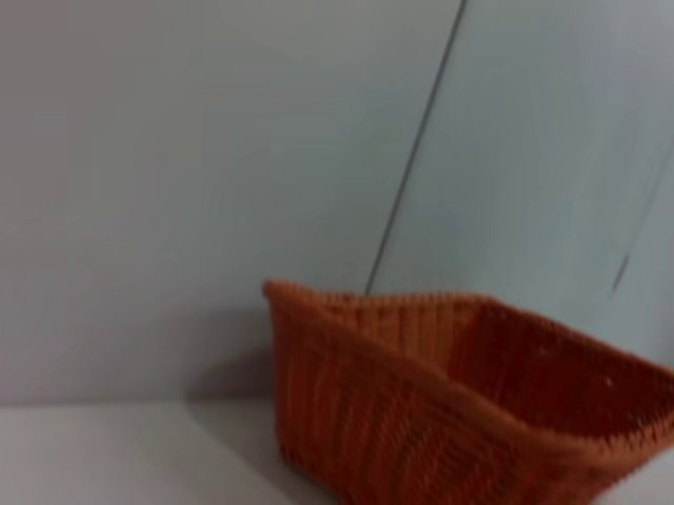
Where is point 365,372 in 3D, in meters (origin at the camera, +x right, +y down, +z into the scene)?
(0.021, 0.067, 0.366)

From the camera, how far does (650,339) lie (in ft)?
2.997

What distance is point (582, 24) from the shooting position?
584mm

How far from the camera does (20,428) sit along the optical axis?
0.380 meters

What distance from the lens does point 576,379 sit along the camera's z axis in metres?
0.555

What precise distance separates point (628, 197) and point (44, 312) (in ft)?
2.071

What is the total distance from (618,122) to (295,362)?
0.468 meters

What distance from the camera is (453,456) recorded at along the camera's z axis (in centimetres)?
33.3

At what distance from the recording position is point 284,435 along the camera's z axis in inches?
16.87

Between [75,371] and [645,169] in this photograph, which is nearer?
[75,371]

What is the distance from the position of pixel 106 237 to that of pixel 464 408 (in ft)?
0.769

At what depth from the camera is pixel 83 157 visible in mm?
372

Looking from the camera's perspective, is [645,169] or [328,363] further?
[645,169]

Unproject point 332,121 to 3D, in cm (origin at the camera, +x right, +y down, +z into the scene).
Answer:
(0.2, -9.7, 46.3)

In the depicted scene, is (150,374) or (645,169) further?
(645,169)

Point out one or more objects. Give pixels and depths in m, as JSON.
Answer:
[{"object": "orange basket", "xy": [442, 400], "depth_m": 0.332}]

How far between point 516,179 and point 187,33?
1.146ft

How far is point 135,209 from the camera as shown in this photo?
40.1 centimetres
